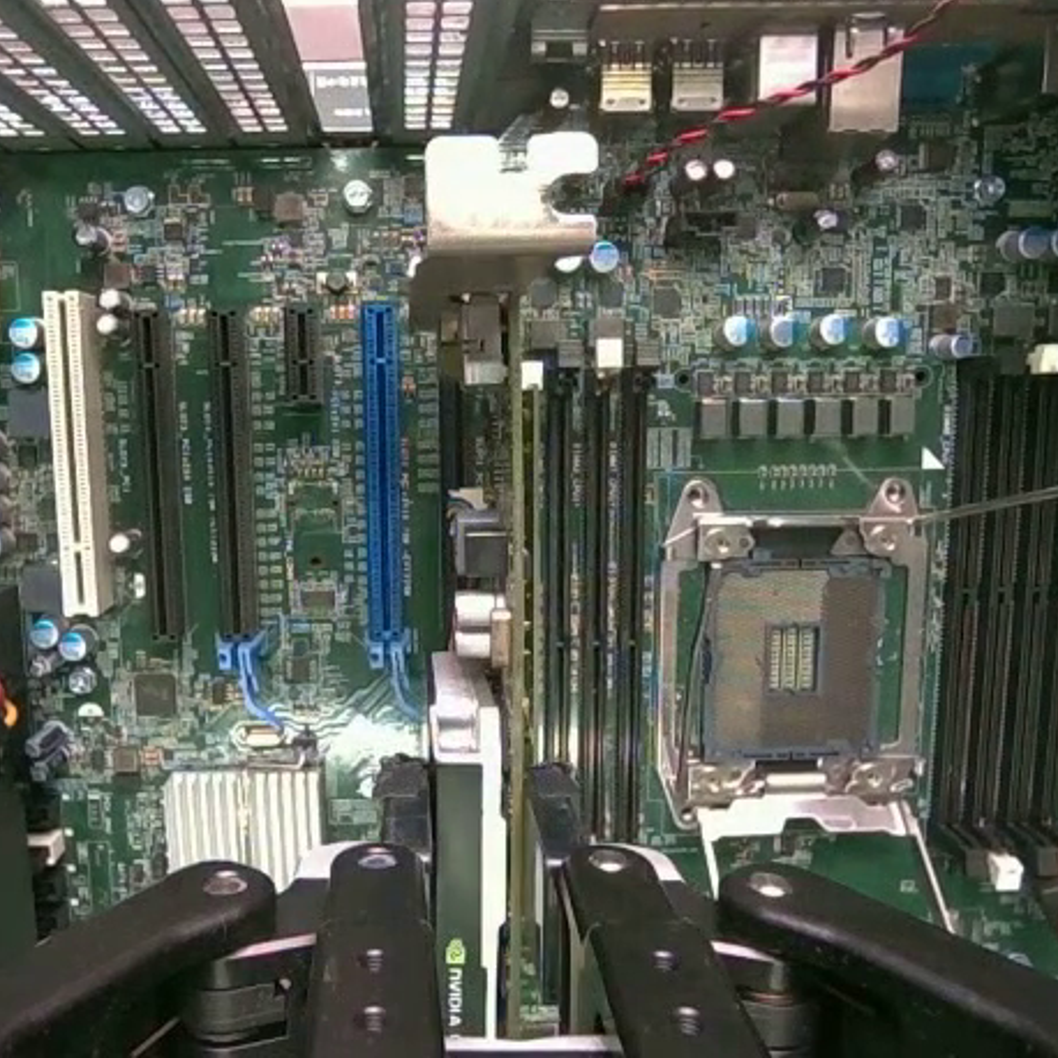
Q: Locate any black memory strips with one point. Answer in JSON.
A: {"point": [597, 550]}
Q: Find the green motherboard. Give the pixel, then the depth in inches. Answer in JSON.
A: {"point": [285, 643], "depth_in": 10}
